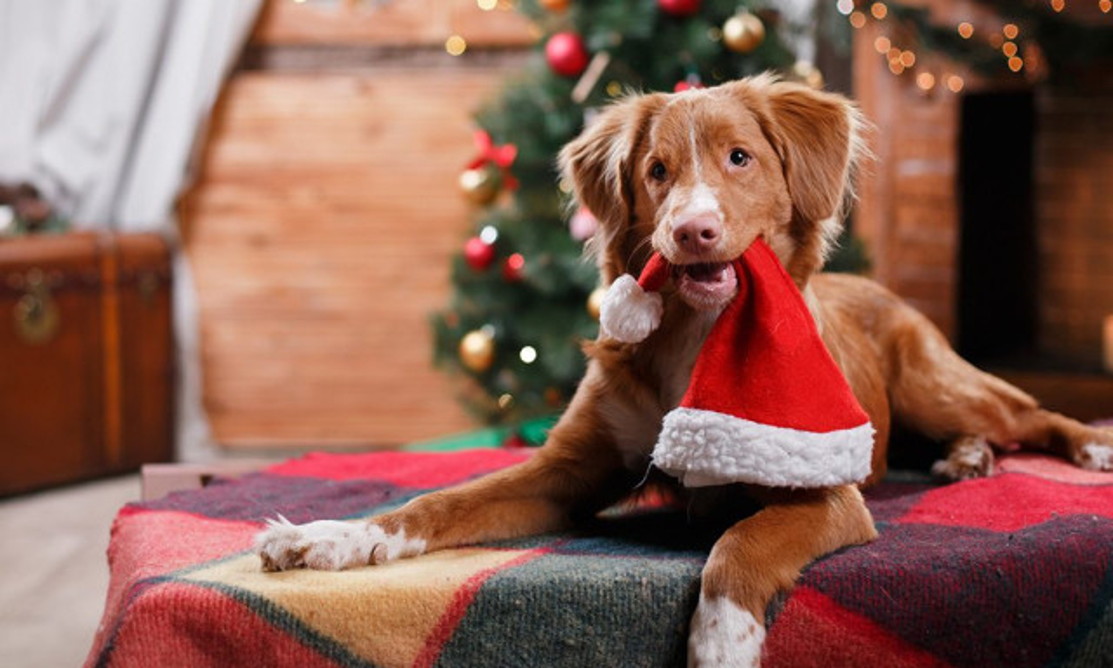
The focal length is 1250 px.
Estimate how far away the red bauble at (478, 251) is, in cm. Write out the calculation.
Opposite edges: (478, 237), (478, 270)
Real size ≈ 10.0 cm
Size in the image = 270 − 237 = 33 px
Depth = focal length × real size / size in the image = 1250 × 10.0 / 33 = 378.8 cm
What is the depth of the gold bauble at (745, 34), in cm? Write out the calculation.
Opposite edges: (721, 32), (765, 32)
Real size ≈ 11.6 cm
Size in the image = 765 − 721 = 44 px
Depth = focal length × real size / size in the image = 1250 × 11.6 / 44 = 329.5 cm
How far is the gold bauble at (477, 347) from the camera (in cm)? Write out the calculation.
Opposite edges: (477, 329), (477, 373)
Real size ≈ 13.1 cm
Size in the image = 373 − 329 = 44 px
Depth = focal length × real size / size in the image = 1250 × 13.1 / 44 = 372.2 cm
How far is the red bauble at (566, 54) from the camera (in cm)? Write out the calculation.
Opposite edges: (566, 31), (566, 77)
Real size ≈ 12.9 cm
Size in the image = 77 − 31 = 46 px
Depth = focal length × real size / size in the image = 1250 × 12.9 / 46 = 350.5 cm
